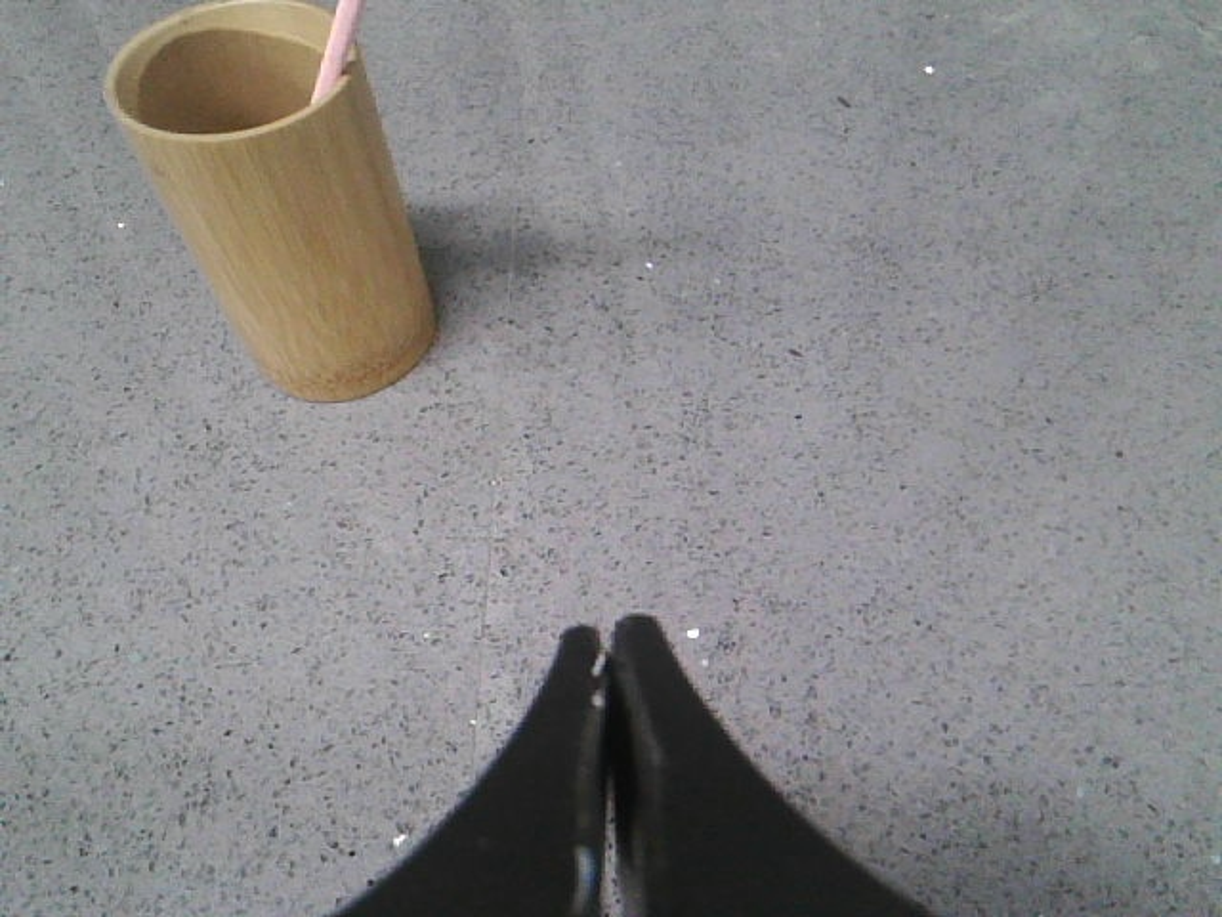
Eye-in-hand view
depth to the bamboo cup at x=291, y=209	30.1 centimetres
